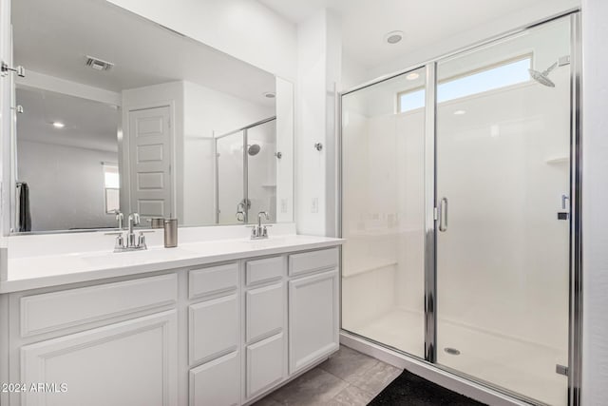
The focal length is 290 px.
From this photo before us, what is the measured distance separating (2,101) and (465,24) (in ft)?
10.4

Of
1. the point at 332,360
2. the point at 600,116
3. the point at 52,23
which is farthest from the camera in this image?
the point at 332,360

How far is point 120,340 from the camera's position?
3.43ft

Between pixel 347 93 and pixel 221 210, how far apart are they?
1.39m

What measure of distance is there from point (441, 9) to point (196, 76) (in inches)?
78.4

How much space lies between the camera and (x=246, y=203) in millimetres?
2141

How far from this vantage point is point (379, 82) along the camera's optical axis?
2209mm

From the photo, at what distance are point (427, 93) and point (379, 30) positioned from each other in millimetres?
1023

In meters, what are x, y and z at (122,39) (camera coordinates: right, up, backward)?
(-0.98, 0.88, -1.55)

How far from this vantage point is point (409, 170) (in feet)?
7.57

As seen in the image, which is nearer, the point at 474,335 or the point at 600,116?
the point at 600,116

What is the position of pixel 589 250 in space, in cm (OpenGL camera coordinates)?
(87, -14, -87)

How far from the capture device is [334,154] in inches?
93.4

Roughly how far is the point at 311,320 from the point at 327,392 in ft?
1.33

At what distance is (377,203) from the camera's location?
243cm

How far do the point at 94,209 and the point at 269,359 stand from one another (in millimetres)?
1187

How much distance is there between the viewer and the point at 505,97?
203 centimetres

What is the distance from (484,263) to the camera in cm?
226

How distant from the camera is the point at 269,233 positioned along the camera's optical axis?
7.37 feet

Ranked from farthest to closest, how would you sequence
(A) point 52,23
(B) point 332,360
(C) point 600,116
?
(B) point 332,360
(A) point 52,23
(C) point 600,116

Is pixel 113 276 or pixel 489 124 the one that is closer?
pixel 113 276

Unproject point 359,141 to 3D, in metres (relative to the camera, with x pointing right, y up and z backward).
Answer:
(0.49, 0.54, -2.53)

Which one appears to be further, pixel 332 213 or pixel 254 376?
pixel 332 213
